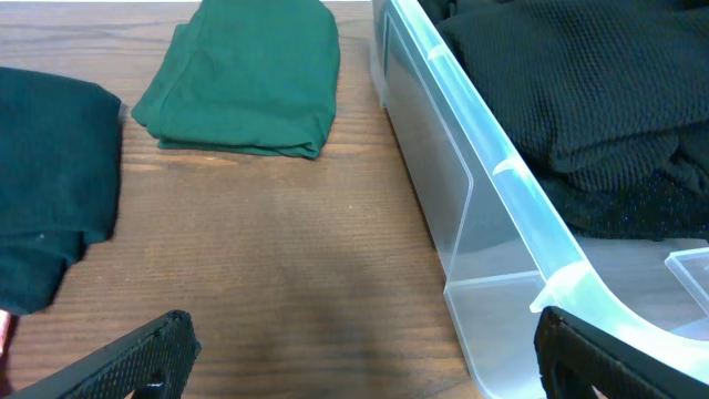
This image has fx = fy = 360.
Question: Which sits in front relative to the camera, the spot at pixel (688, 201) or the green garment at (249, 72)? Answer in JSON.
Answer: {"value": "spot at pixel (688, 201)"}

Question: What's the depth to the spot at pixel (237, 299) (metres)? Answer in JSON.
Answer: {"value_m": 0.226}

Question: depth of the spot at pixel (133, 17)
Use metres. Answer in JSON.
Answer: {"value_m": 0.470}

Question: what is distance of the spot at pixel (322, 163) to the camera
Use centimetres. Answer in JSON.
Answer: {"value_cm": 30.8}

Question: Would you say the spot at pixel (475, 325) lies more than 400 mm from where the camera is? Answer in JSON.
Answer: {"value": false}

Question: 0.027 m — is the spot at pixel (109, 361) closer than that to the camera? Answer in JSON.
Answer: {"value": false}

